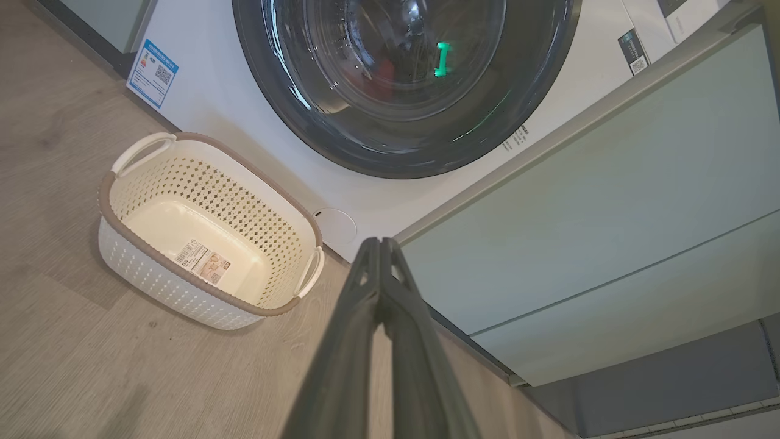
Is a small leftward camera yaw a good way to centre the dark baseboard at (120, 60)?
Answer:
Yes
To put the basket at (209, 238) dead centre, is aiming the camera a bit more to the left the correct fix?
Answer:
Yes
